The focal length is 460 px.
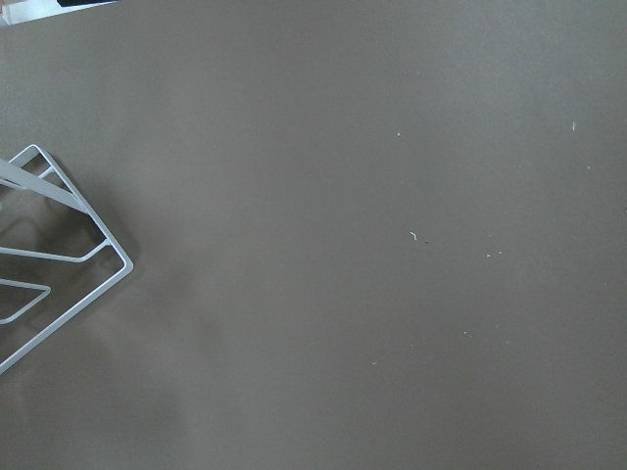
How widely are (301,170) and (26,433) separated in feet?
0.96

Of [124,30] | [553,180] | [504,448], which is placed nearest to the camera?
[504,448]

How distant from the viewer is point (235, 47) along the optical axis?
0.40 meters

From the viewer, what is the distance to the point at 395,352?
0.35m

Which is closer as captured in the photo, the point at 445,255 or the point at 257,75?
the point at 445,255

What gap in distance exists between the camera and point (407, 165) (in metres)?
0.38

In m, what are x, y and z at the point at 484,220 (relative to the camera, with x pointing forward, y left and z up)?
(0.370, -0.138, 0.014)

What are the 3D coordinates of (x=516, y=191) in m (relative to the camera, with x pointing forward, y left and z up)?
(0.374, -0.166, 0.038)

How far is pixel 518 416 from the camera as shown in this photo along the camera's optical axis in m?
0.34

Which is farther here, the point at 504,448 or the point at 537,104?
the point at 537,104

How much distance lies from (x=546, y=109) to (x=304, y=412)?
12.58 inches

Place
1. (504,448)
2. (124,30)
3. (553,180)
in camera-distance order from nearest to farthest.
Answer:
(504,448) → (553,180) → (124,30)

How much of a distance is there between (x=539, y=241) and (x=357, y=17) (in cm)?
24.7

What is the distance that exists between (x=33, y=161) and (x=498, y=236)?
1.267 feet

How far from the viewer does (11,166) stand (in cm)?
28.2

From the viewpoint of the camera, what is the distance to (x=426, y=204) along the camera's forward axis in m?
0.37

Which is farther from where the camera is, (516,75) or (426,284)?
(516,75)

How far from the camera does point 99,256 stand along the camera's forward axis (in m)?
0.36

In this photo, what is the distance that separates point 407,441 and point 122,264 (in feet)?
0.85

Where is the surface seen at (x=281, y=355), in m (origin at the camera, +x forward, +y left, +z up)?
(0.353, 0.025, -0.092)

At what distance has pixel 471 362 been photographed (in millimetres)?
351

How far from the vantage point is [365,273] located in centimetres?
36.3

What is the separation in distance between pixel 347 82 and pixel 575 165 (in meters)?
0.20
